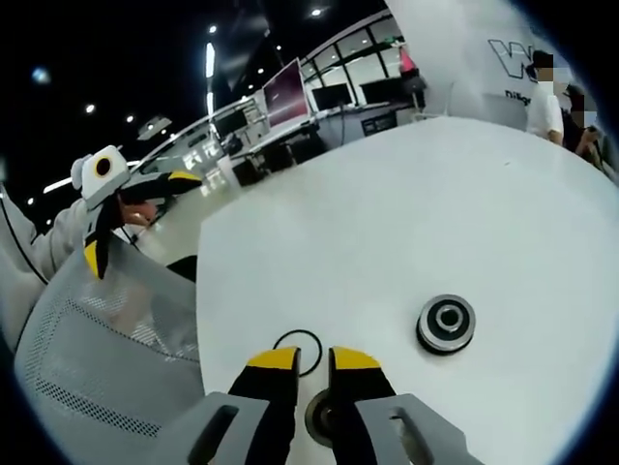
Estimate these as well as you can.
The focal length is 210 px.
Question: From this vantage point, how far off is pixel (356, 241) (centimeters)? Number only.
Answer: 23

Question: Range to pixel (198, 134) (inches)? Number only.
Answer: 148

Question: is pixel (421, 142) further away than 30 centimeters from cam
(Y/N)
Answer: Y

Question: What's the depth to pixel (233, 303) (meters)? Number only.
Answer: 0.21

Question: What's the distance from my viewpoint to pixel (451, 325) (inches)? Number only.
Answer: 4

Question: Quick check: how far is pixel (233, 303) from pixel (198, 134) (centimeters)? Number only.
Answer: 515

